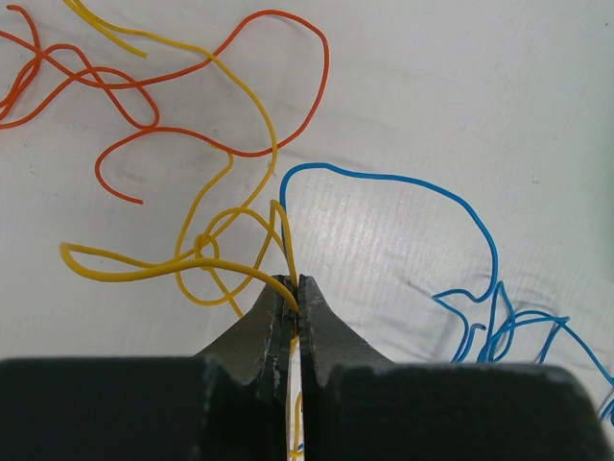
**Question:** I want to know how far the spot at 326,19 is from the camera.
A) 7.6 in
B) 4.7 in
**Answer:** A) 7.6 in

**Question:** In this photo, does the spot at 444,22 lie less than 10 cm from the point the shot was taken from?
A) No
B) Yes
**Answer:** A) No

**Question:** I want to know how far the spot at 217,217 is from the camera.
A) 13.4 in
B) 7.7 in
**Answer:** B) 7.7 in

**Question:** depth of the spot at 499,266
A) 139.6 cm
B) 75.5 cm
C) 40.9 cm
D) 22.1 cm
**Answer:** D) 22.1 cm

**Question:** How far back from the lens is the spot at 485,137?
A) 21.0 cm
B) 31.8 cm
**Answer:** A) 21.0 cm

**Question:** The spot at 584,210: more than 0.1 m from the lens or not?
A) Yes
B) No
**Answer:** A) Yes

